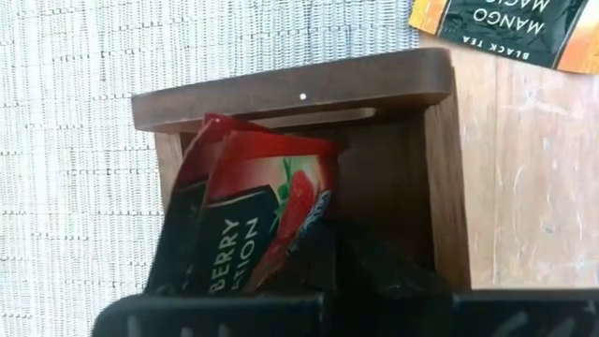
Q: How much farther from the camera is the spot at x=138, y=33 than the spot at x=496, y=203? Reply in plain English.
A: Depth difference is 2.4 centimetres.
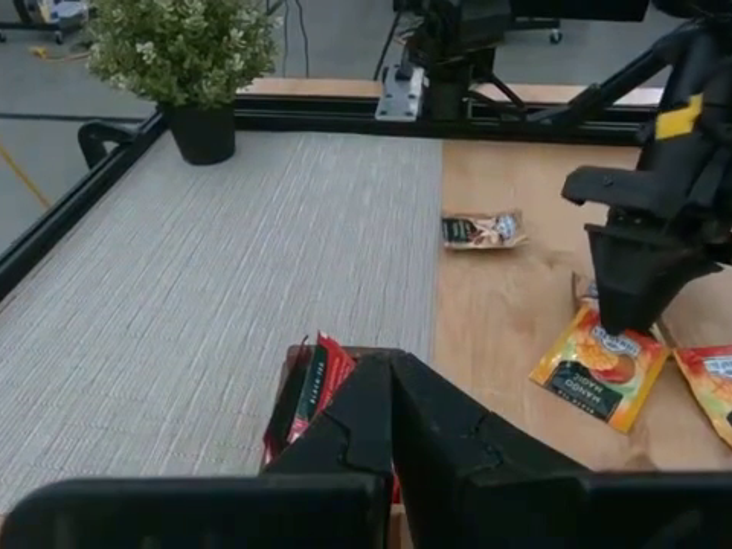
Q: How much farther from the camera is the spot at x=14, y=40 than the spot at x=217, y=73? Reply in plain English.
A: Depth difference is 327.3 centimetres.
